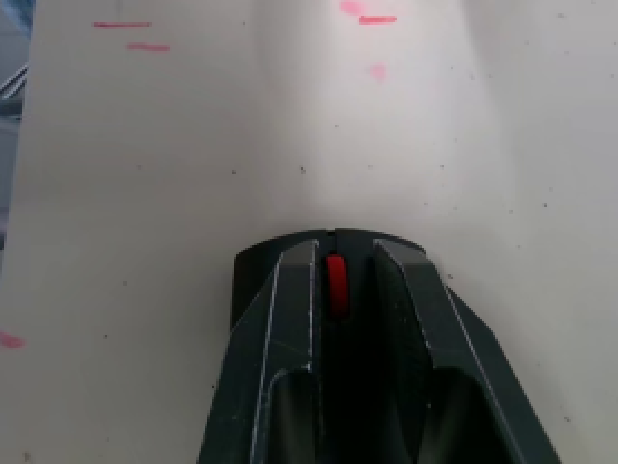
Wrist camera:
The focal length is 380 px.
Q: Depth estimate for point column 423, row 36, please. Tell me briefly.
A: It's 5.7 in away.
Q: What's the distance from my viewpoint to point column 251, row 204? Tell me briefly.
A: 5.0 in from the camera.
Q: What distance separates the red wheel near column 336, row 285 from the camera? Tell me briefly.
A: The red wheel near column 336, row 285 sits about 3.4 in away.
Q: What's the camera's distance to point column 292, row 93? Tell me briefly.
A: Somewhere near 5.4 in.
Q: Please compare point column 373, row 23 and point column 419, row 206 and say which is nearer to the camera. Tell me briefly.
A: Point column 419, row 206 is in front.
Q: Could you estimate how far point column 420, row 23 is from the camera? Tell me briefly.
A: It's about 5.7 in away.
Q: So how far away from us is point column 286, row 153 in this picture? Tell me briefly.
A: Point column 286, row 153 sits about 5.2 in away.
